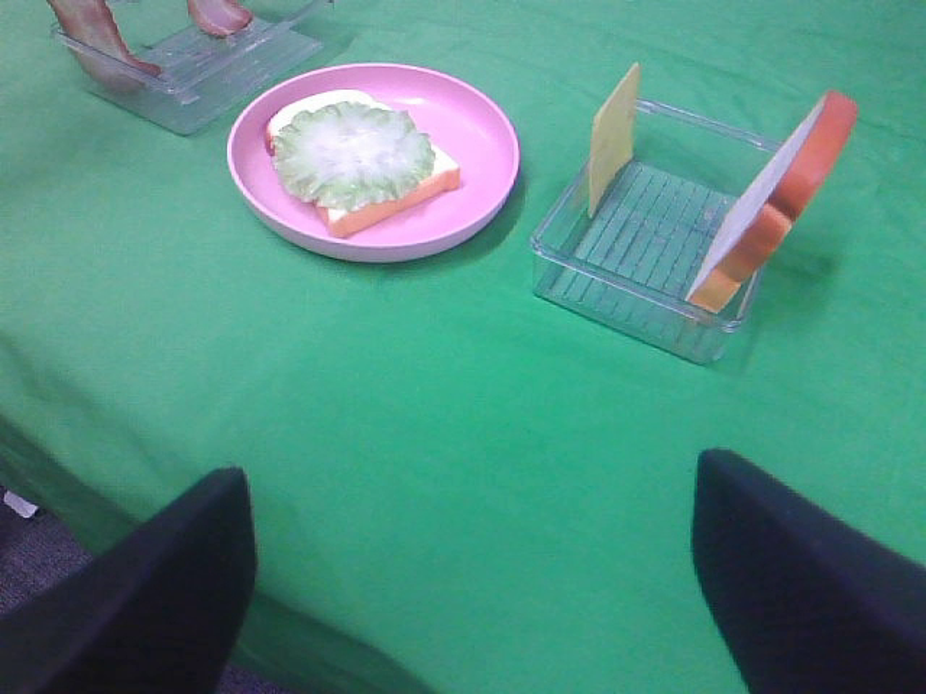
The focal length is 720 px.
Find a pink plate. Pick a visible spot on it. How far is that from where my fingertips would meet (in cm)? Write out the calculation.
Where the fingertips would meet: pixel (464, 508), depth: about 12.0 cm
Pink plate: pixel (460, 119), depth: about 57.4 cm
Ahead = object depth - fingertip depth = 57.4 - 12.0 = 45.4 cm
Right of the fingertips: about -0.2 cm
Down from the fingertips: about -19.1 cm
Total distance = sqrt(ahead^2 + right^2 + down^2) = sqrt(45.4^2 + (-0.2)^2 + (-19.1)^2) = 49.3 cm
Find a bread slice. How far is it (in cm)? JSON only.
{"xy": [342, 223], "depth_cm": 48.0}
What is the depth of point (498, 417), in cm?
41.0
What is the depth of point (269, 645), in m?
0.38
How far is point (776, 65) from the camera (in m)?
0.69
